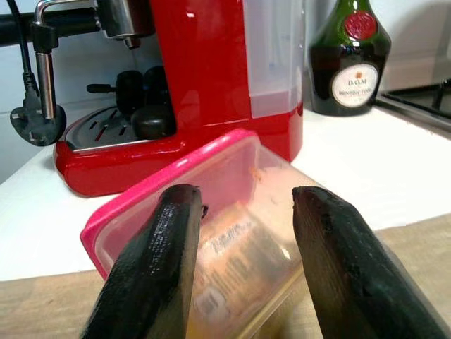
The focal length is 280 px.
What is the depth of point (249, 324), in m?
0.123
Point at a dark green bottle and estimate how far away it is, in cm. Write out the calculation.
Position in the image: (349, 60)
Edge pixels: (308, 57), (387, 57)
Apparent size = 387 − 308 = 79 px
Real size ≈ 9.7 cm
Depth = focal length × real size / apparent size = 280 × 9.7 / 79 = 34.4 cm
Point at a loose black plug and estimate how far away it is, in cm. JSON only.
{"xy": [32, 124], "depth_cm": 27.7}
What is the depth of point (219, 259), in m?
0.155
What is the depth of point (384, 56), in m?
0.356
